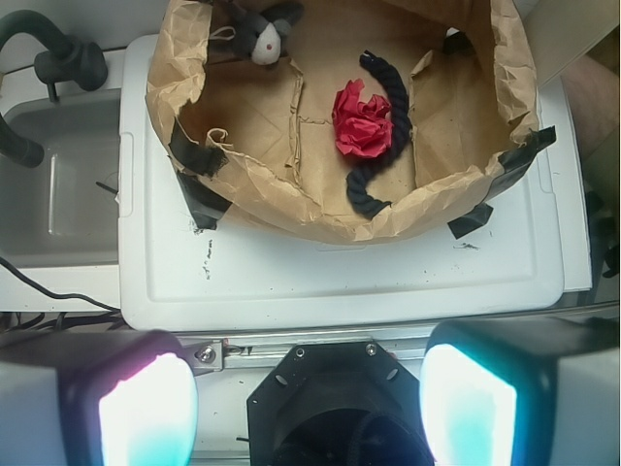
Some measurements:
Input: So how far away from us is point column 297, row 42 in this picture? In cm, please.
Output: 29.5 cm
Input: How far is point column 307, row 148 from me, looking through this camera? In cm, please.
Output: 29.6 cm
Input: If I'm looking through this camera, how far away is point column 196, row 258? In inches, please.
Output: 11.5 in
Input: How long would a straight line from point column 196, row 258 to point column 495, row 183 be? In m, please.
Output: 0.239 m
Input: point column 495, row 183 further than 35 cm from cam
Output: No
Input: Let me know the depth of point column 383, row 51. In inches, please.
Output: 11.7 in
